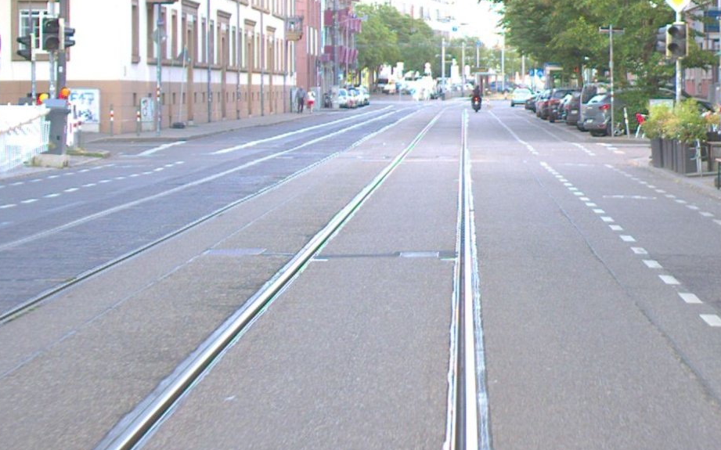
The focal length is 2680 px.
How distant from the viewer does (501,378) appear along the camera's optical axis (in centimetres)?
1403

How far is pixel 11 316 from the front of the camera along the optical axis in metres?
18.4

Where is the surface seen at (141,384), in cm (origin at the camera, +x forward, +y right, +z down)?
(1390, -112, 81)

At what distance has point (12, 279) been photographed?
2144 cm

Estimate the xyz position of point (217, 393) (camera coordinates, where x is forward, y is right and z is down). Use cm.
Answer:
(1340, -71, 83)

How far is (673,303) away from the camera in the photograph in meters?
19.6

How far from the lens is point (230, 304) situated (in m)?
19.0

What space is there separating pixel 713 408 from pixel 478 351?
3.04 m

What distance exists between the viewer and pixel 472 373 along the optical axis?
1450 cm

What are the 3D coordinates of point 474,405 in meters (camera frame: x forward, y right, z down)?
(13.01, 0.55, 0.86)

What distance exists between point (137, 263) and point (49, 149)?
32.1m

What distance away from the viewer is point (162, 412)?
12.7 m

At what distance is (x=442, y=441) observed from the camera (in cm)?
1167

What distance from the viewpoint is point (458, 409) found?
12.7m
